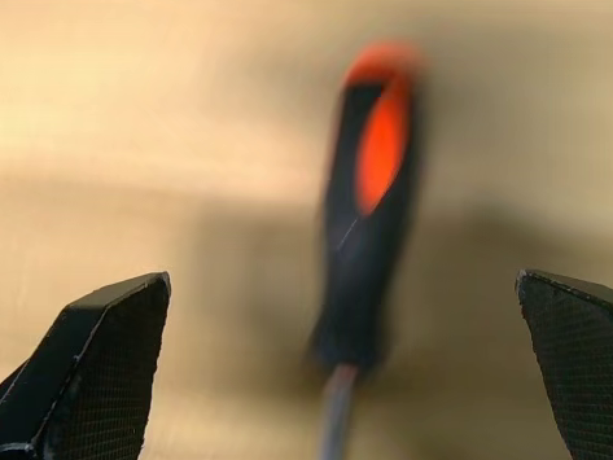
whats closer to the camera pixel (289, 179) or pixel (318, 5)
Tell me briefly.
That's pixel (289, 179).
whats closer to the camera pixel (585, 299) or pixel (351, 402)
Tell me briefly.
That's pixel (585, 299).
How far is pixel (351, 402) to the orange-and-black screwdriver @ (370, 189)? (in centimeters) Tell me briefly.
Around 5.8 centimetres, point to point.
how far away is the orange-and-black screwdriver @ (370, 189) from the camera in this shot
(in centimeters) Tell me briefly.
14.6 centimetres or so.
